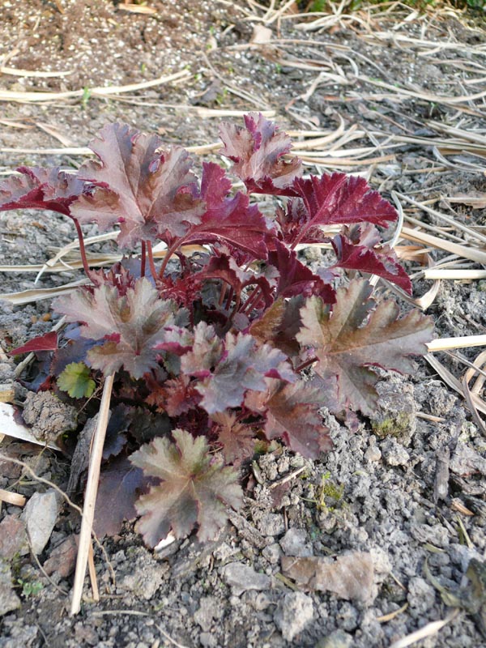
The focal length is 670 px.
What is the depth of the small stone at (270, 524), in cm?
46.3
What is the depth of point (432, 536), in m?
0.47
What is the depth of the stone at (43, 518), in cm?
46.0
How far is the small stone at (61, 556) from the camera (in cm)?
45.8
